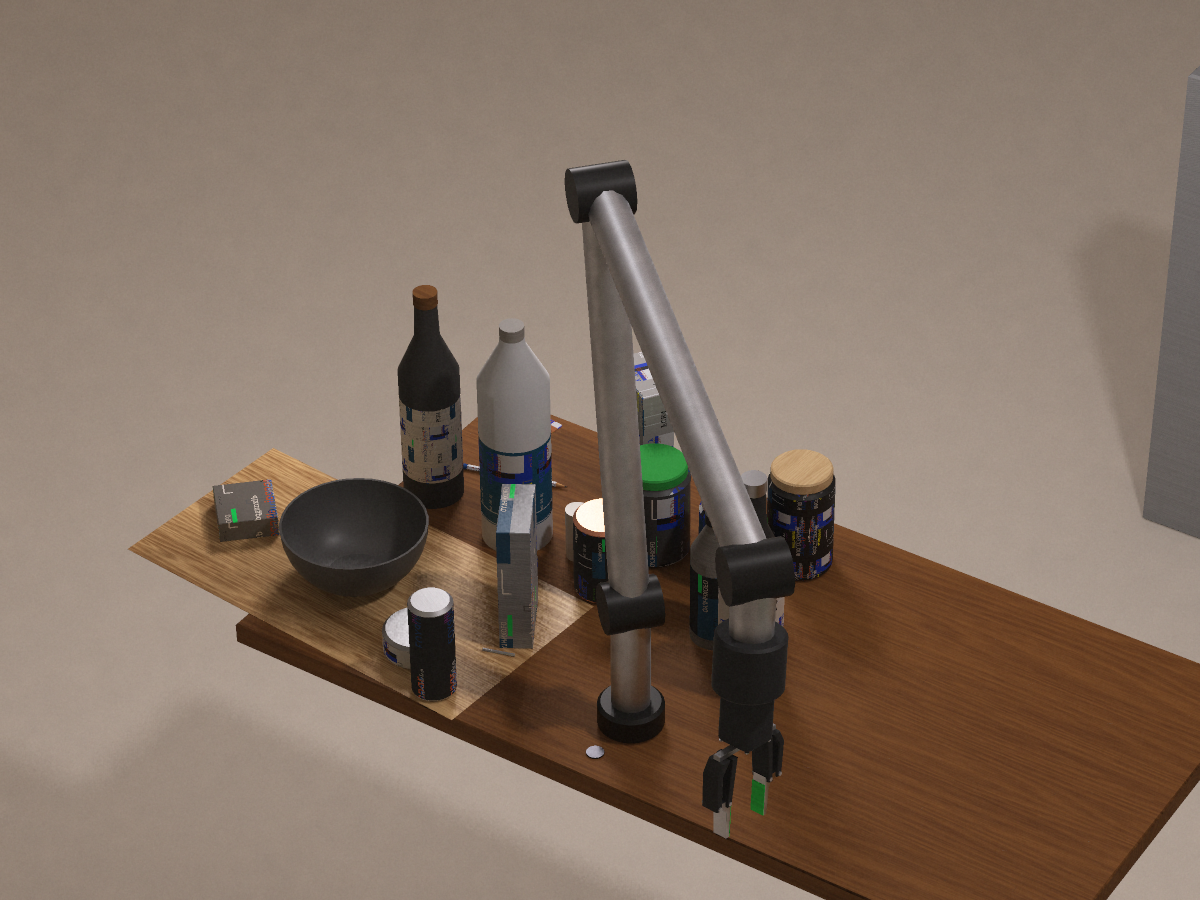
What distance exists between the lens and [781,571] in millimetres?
3509

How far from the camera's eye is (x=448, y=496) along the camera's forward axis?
14.595 ft

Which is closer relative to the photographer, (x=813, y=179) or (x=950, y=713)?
(x=950, y=713)

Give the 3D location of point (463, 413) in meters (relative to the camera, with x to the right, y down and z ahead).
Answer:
(-0.233, -0.062, 6.099)

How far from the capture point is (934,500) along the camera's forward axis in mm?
5891

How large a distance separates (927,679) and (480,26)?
3243mm

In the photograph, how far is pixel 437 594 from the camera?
410.2 centimetres

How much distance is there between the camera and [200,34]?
714.4 centimetres

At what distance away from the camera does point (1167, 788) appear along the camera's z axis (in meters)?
4.025

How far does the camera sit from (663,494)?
14.055ft

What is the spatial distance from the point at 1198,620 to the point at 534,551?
5.754 feet

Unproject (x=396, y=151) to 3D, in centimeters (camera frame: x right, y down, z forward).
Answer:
(-38.7, -56.7, 678.2)

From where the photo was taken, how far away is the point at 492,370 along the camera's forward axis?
424.4cm

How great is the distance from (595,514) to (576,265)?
2.240 m

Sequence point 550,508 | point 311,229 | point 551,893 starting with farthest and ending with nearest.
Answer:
point 311,229
point 551,893
point 550,508

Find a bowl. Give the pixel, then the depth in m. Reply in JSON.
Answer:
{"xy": [354, 535], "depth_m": 4.385}

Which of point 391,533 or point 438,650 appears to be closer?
point 438,650

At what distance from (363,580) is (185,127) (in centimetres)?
277.6
